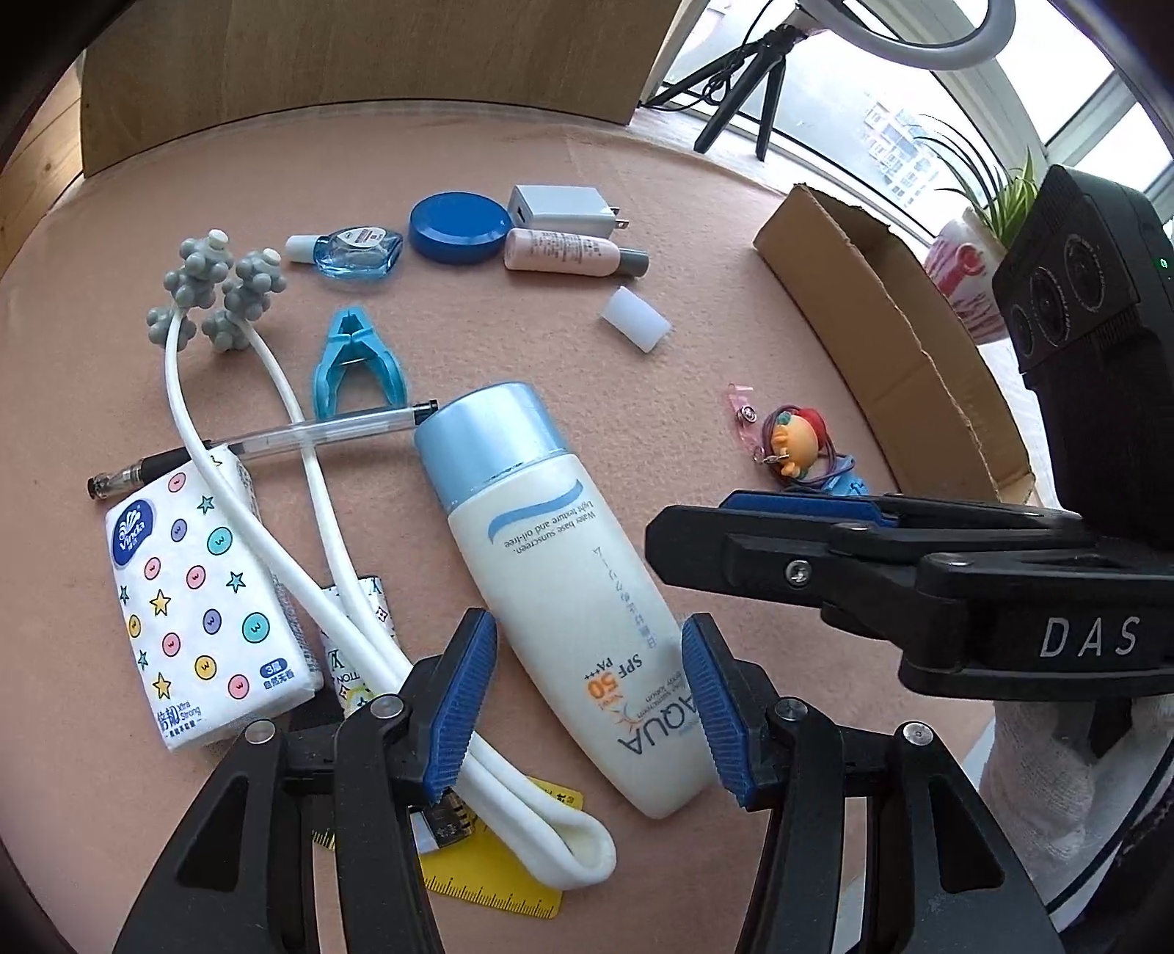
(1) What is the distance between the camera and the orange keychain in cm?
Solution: 18.5
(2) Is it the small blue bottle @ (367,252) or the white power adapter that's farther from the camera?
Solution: white power adapter
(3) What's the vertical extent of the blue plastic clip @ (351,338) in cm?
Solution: 1.9
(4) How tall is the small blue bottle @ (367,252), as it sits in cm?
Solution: 1.7
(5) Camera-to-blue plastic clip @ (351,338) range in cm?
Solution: 13.6
